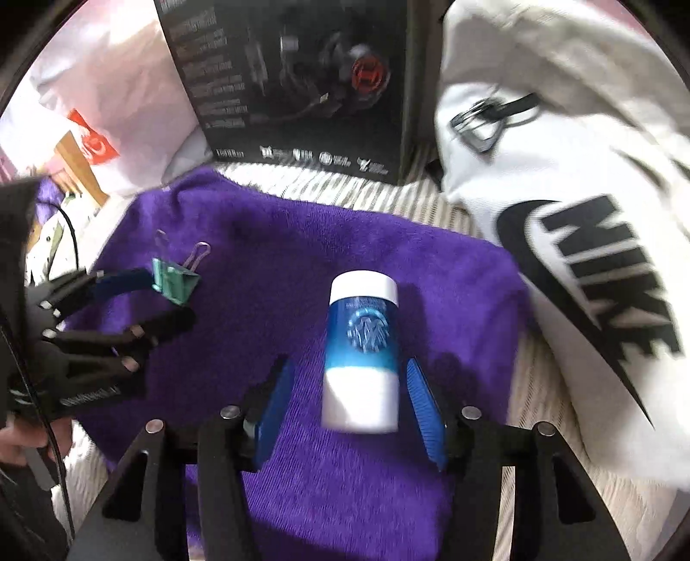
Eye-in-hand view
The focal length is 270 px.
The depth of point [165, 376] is one hundred forty-three millimetres.
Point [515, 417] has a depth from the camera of one hundred twenty-five millimetres.
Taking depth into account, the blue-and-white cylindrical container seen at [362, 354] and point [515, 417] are one hundred seven millimetres apart.
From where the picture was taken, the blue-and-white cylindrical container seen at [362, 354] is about one hundred eleven millimetres away.
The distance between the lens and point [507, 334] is one hundred fifteen millimetres.
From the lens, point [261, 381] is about one hundred forty-one millimetres away.
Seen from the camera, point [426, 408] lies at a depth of eighty-seven millimetres.
